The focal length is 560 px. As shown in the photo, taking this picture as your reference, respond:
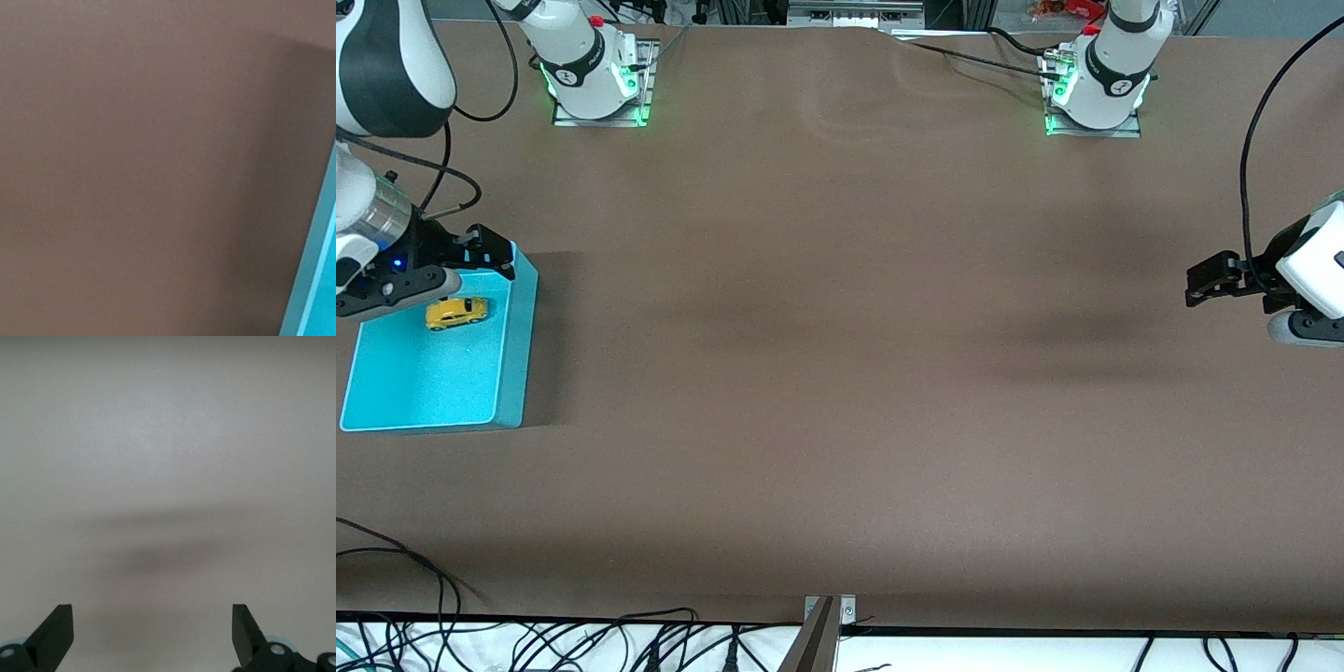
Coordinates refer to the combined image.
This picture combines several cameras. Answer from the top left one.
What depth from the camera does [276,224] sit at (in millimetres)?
432

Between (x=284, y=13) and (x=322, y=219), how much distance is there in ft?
0.508

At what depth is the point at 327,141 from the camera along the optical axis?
1.375 feet

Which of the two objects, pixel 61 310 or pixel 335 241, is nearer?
pixel 335 241

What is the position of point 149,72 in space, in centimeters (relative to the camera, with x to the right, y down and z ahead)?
(-1.4, -7.2, 42.6)

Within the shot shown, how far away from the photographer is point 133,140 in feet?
1.427

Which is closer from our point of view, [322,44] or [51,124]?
[322,44]

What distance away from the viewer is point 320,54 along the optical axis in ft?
1.345

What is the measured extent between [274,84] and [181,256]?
0.500ft

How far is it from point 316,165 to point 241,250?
0.088m

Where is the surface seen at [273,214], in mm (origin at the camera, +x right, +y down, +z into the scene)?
(82, 36, 431)

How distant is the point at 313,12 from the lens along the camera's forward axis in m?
0.406

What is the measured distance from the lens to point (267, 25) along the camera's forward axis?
1.350 ft

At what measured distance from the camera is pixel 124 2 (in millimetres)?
421

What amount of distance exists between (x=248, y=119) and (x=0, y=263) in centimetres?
23.1

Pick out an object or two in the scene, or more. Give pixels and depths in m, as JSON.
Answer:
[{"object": "bin", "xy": [319, 251], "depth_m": 0.347}]

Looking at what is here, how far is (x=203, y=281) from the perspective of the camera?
44.5 cm
